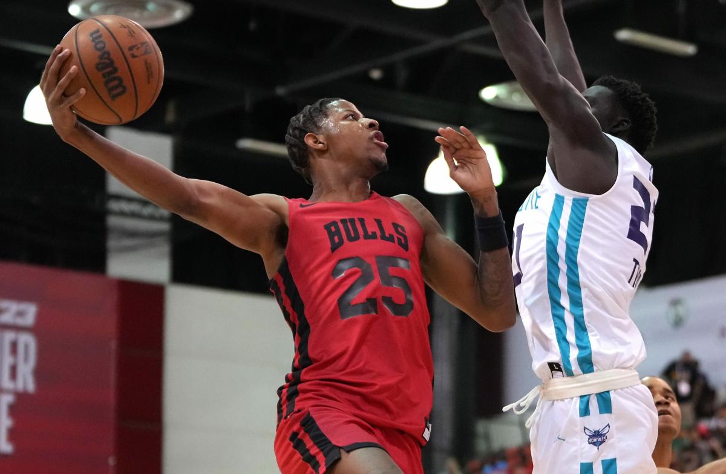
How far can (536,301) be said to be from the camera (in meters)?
7.17

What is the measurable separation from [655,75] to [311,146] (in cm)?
1184

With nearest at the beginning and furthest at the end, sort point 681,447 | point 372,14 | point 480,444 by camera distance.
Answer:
point 372,14 < point 681,447 < point 480,444

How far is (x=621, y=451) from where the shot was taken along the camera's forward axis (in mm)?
6815

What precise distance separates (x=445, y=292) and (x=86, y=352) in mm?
14331

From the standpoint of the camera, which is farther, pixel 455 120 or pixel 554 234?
pixel 455 120

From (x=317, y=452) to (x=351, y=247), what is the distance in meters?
0.86

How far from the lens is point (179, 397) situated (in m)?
23.3

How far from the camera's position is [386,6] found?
1749 cm

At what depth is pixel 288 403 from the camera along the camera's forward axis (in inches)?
287

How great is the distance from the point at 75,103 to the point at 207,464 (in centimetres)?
1668

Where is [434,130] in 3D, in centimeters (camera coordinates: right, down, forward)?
(78, -116, 2311)

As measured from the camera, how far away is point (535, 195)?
24.3 ft

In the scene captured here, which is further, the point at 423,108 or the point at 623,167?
the point at 423,108

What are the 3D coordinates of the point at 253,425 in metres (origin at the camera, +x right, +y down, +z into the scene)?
(-1.24, 2.14, 24.10)

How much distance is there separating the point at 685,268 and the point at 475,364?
11.9ft

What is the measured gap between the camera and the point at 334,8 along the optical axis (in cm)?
1710

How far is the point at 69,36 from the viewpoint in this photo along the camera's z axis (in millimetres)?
7201

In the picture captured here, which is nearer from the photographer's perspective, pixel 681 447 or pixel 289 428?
pixel 289 428

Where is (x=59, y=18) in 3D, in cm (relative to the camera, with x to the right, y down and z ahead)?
(-268, -193, 1878)

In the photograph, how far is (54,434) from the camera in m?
21.0

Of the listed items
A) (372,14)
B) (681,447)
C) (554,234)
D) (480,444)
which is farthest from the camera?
(480,444)

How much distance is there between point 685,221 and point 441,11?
6.36m
